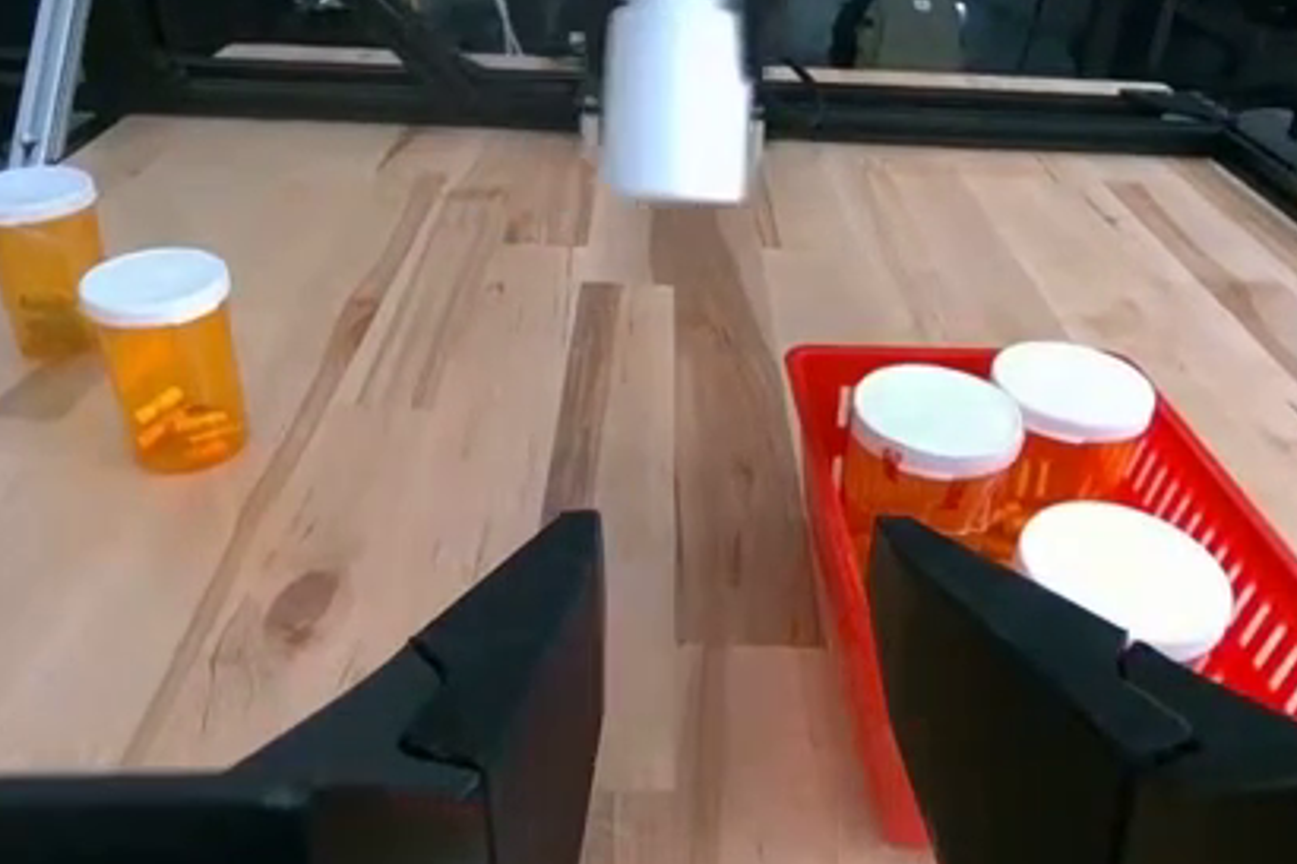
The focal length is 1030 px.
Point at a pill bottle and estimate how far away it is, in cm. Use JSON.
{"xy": [153, 292], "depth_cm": 32.7}
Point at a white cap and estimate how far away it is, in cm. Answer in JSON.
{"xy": [1102, 552], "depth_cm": 23.1}
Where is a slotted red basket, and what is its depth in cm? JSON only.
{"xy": [1292, 656], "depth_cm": 23.8}
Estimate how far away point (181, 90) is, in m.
0.68
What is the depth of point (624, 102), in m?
0.27
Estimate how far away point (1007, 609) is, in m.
0.08
